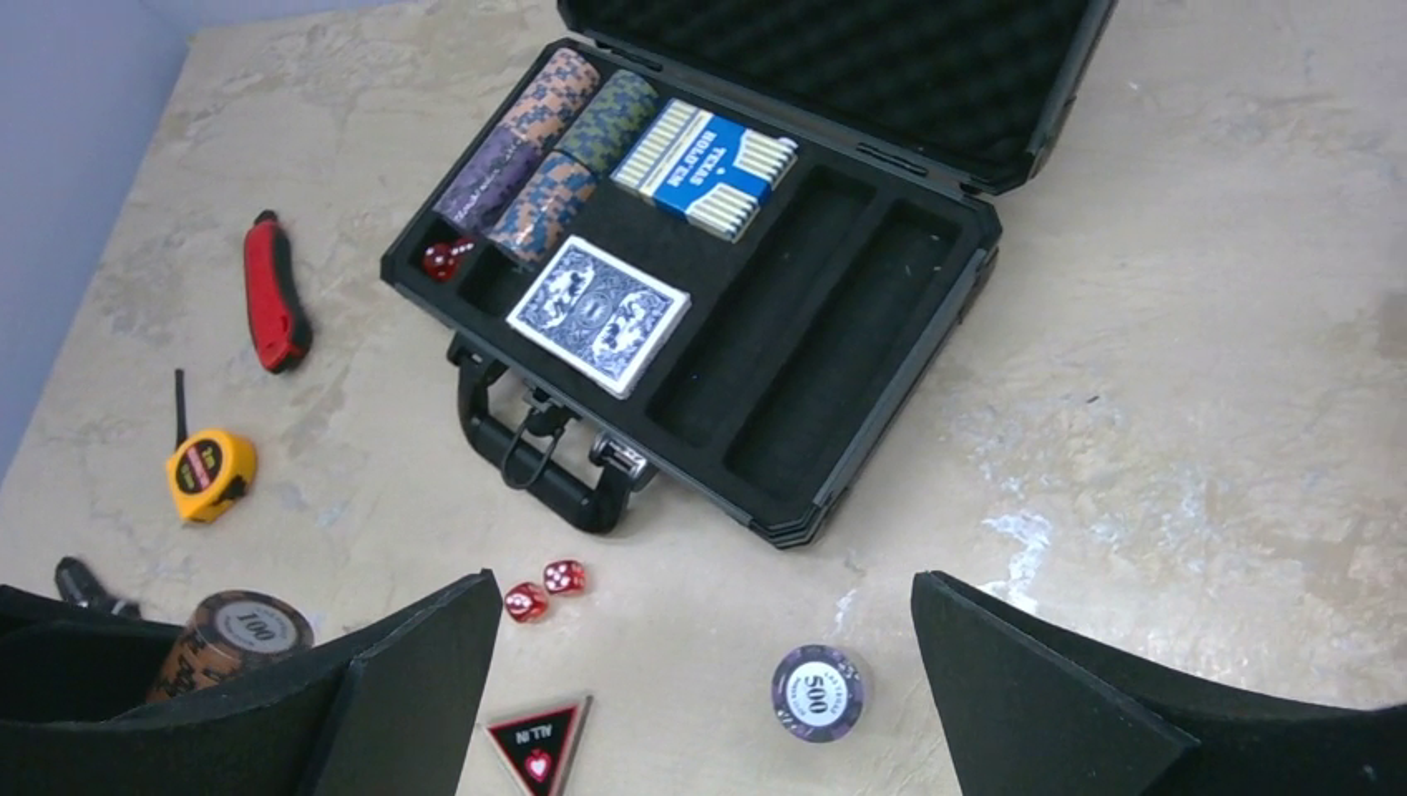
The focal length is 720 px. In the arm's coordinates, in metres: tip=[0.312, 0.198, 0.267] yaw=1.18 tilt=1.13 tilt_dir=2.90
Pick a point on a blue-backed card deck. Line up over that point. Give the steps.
Blue-backed card deck: at (598, 310)
Going straight down, the gripper lands at: (829, 640)
Offset right in the image ≈ -0.118 m
Offset up in the image ≈ 0.179 m
Image right, in the arm's axes = (cos(yaw), sin(yaw)) = (cos(1.18), sin(1.18)) = (0.381, 0.925)
Image up, in the arm's axes = (-sin(yaw), cos(yaw)) = (-0.925, 0.381)
Move = offset right · image right + offset up · image up = -0.118 · (0.381, 0.925) + 0.179 · (-0.925, 0.381) = (-0.211, -0.041) m
Goal = tip + move = (0.312, 0.198) + (-0.211, -0.041) = (0.101, 0.157) m
Distance to move = √((-0.211)² + (-0.041)²) = 0.215 m
Lined up to begin with (within 0.02 m)? 0.215 ≥ 0.02, so no
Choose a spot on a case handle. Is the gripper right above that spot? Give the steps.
Case handle: at (588, 506)
Going straight down, the gripper lands at: (829, 640)
Offset right in the image ≈ -0.135 m
Offset up in the image ≈ 0.076 m
Image right, in the arm's axes = (cos(yaw), sin(yaw)) = (cos(1.18), sin(1.18)) = (0.381, 0.925)
Image up, in the arm's axes = (-sin(yaw), cos(yaw)) = (-0.925, 0.381)
Move = offset right · image right + offset up · image up = -0.135 · (0.381, 0.925) + 0.076 · (-0.925, 0.381) = (-0.122, -0.096) m
Goal = tip + move = (0.312, 0.198) + (-0.122, -0.096) = (0.190, 0.102) m
Distance to move = √((-0.122)² + (-0.096)²) = 0.155 m
Lined up (within 0.02 m)? 0.155 ≥ 0.02, so no
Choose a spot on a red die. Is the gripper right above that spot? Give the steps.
Red die: at (564, 572)
Going straight down, the gripper lands at: (829, 640)
Offset right in the image ≈ -0.153 m
Offset up in the image ≈ 0.042 m
Image right, in the arm's axes = (cos(yaw), sin(yaw)) = (cos(1.18), sin(1.18)) = (0.381, 0.925)
Image up, in the arm's axes = (-sin(yaw), cos(yaw)) = (-0.925, 0.381)
Move = offset right · image right + offset up · image up = -0.153 · (0.381, 0.925) + 0.042 · (-0.925, 0.381) = (-0.097, -0.126) m
Goal = tip + move = (0.312, 0.198) + (-0.097, -0.126) = (0.215, 0.072) m
Distance to move = √((-0.097)² + (-0.126)²) = 0.159 m
Lined up (within 0.02 m)? 0.159 ≥ 0.02, so no
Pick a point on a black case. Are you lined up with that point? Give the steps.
Black case: at (916, 90)
Going straight down, the gripper lands at: (829, 640)
Offset right in the image ≈ 0.067 m
Offset up in the image ≈ 0.279 m
Image right, in the arm's axes = (cos(yaw), sin(yaw)) = (cos(1.18), sin(1.18)) = (0.381, 0.925)
Image up, in the arm's axes = (-sin(yaw), cos(yaw)) = (-0.925, 0.381)
Move = offset right · image right + offset up · image up = 0.067 · (0.381, 0.925) + 0.279 · (-0.925, 0.381) = (-0.233, 0.168) m
Goal = tip + move = (0.312, 0.198) + (-0.233, 0.168) = (0.079, 0.366) m
Distance to move = √((-0.233)² + 0.168²) = 0.287 m
Lined up (within 0.02 m)? 0.287 ≥ 0.02, so no
